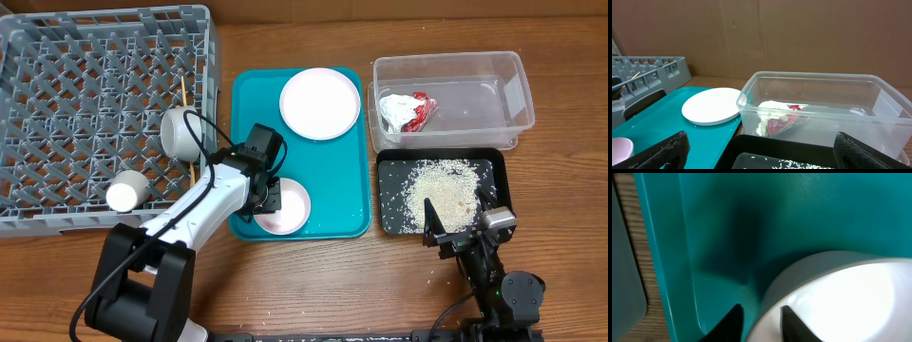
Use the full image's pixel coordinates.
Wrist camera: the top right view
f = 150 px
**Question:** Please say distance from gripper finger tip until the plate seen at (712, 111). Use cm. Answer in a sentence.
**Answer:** The gap between the jaw tips and the plate seen at (712, 111) is about 37.3cm.

